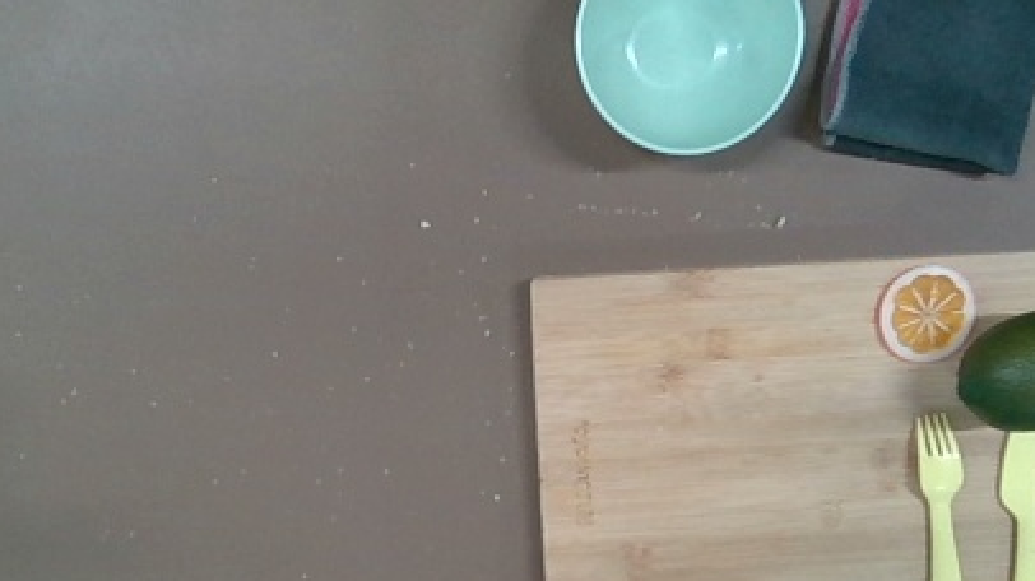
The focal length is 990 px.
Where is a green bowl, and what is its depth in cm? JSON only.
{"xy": [692, 8], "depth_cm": 54.4}
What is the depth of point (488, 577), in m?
0.631
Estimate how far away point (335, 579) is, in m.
0.634
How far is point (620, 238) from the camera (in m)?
0.585
